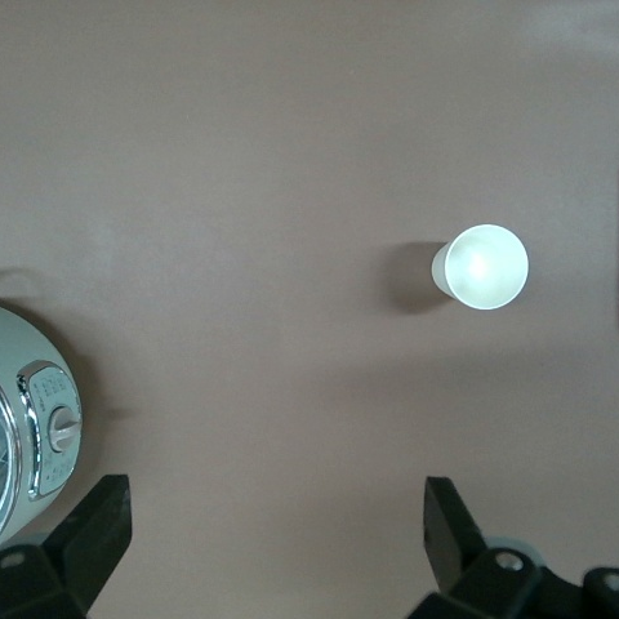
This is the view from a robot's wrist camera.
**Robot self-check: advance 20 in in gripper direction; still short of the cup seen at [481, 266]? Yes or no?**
no

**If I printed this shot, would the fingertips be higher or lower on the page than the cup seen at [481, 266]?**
lower

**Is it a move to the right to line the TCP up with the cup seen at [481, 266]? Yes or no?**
yes

